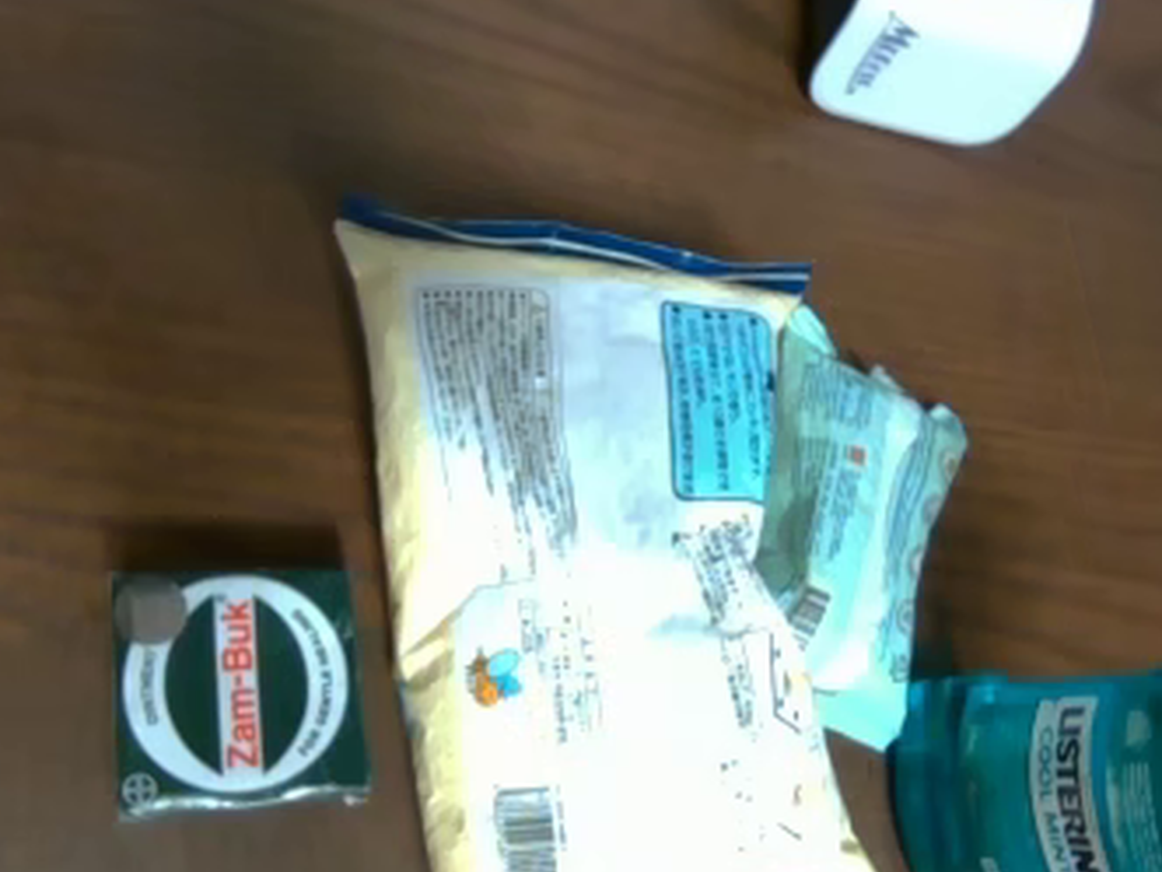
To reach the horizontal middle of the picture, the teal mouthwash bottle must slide left.
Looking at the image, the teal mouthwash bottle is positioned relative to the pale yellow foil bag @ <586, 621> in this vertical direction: down.
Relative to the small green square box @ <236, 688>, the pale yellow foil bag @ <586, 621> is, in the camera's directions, 3.5 inches right, 0.7 inches up and 0.6 inches forward.
